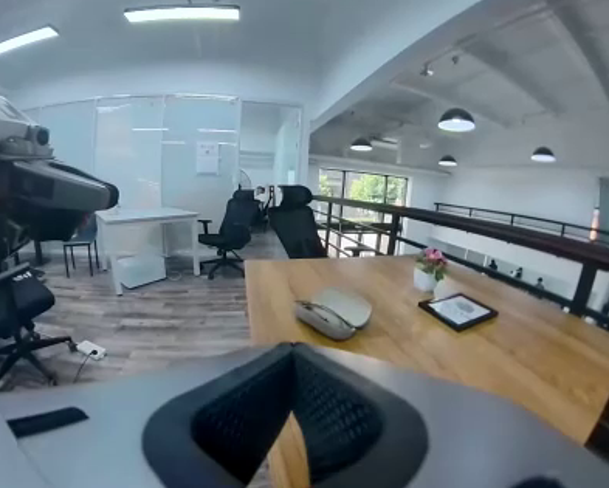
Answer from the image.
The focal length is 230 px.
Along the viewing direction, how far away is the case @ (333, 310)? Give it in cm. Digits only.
59

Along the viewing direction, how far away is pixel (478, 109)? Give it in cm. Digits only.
419

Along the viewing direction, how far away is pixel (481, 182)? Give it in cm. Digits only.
531

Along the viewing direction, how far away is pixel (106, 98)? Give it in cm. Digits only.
243

